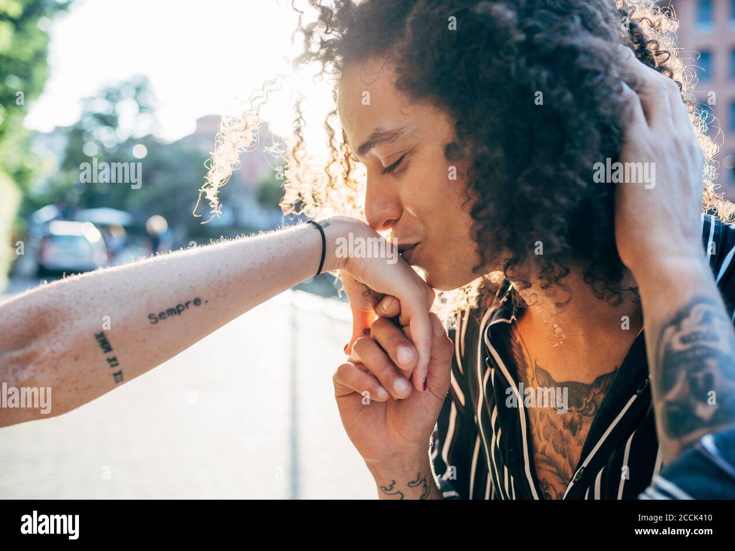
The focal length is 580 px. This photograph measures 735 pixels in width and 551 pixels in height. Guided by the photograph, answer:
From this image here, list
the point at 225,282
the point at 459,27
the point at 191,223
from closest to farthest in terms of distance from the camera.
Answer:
the point at 225,282 → the point at 459,27 → the point at 191,223

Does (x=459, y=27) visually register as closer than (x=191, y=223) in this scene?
Yes

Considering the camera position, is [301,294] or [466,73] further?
[301,294]

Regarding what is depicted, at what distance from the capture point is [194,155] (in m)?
58.4

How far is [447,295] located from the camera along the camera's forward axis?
304 centimetres

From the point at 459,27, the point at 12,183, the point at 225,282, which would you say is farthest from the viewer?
the point at 12,183

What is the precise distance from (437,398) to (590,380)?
0.57 m

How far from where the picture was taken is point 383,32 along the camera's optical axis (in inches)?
90.7

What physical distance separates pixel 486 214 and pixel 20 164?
60.9ft

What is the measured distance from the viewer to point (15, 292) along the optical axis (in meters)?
15.9

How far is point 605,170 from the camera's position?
1984 millimetres

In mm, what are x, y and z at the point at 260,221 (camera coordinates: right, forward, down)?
(-11703, 63702, -5945)

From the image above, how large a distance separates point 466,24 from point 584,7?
427 mm

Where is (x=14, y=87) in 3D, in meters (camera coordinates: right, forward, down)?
(-8.42, 13.90, -4.47)

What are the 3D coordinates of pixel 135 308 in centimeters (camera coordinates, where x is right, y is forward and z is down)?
(-65, 165, 9)

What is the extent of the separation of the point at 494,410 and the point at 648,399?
23.2 inches

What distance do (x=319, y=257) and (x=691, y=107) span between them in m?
1.88

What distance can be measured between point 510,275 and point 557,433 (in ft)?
1.99

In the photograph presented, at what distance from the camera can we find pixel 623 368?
6.28 ft

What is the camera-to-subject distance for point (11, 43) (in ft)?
43.5

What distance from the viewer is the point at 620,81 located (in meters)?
1.95

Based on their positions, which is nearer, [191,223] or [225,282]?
[225,282]

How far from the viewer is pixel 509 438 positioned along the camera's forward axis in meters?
2.16
